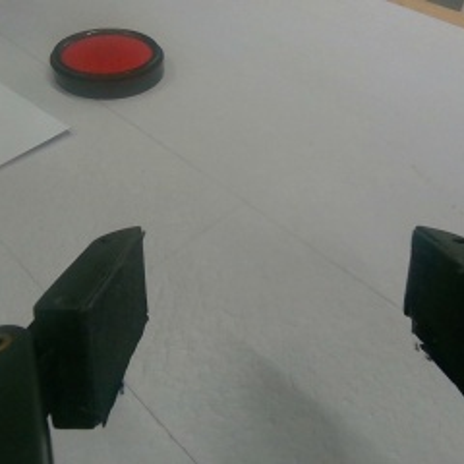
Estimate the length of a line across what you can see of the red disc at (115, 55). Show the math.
True span ≈ 5.5 cm
Edges: (60, 55), (151, 55)
Span in the image = 151 - 60 = 91 px
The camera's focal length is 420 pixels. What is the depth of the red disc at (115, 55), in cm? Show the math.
Depth = focal length * true span / span in the image = 420 * 5.5 / 91 = 25.4 cm
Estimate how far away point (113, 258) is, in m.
0.083
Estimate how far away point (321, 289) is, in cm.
16.7
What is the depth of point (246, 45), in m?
0.307
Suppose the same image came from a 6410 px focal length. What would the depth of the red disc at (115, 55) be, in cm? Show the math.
Depth = focal length * true span / span in the image = 6410 * 5.5 / 91 = 387.4 cm
